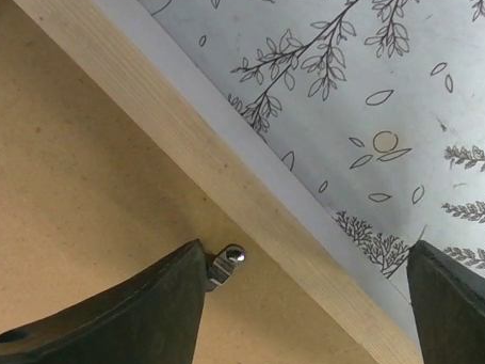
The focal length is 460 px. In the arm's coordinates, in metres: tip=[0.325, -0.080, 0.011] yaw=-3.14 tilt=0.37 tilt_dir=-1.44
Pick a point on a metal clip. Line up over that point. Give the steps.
Metal clip: at (227, 259)
Going straight down, the gripper lands at: (306, 252)
Error right in the image ≈ -0.026 m
Error up in the image ≈ -0.003 m
Image right, in the arm's axes = (cos(yaw), sin(yaw)) = (cos(-3.14), sin(-3.14)) = (-1.000, -0.002)
Image up, in the arm's axes = (-sin(yaw), cos(yaw)) = (0.002, -1.000)
Move = error right · image right + error up · image up = -0.026 · (-1.000, -0.002) + (-0.003) · (0.002, -1.000) = (0.026, 0.003) m
Target = tip + move = (0.325, -0.080) + (0.026, 0.003) = (0.351, -0.077) m
Length of the move = √(0.026² + 0.003²) = 0.026 m
Lined up before moving (within 0.02 m)? 0.026 ≥ 0.02, so no
